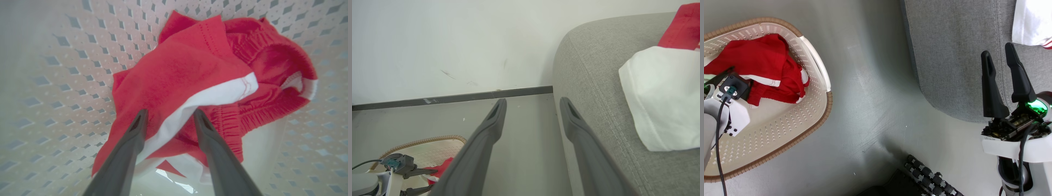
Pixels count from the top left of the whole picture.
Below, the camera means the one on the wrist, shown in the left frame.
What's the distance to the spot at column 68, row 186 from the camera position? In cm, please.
Roughly 12.7 cm.
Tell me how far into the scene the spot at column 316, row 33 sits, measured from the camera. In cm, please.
9.0 cm from the camera.
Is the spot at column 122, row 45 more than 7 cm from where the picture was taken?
yes
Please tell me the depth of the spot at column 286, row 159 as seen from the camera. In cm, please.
11.3 cm, roughly.
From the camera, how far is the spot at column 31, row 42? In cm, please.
Looks like 6.9 cm.
